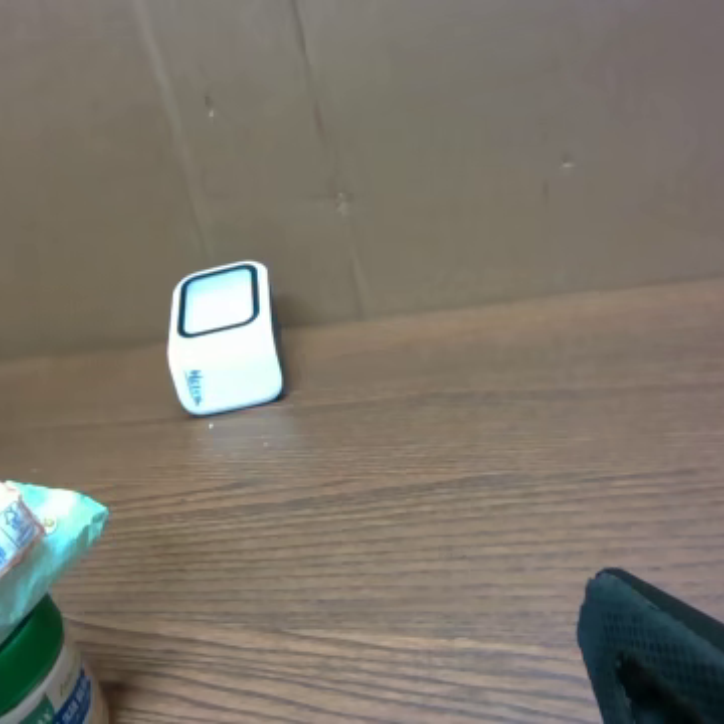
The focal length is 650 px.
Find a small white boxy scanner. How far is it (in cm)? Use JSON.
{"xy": [226, 365], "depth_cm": 53.2}
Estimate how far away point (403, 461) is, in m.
0.429
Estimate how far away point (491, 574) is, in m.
0.326
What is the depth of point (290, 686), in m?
0.298
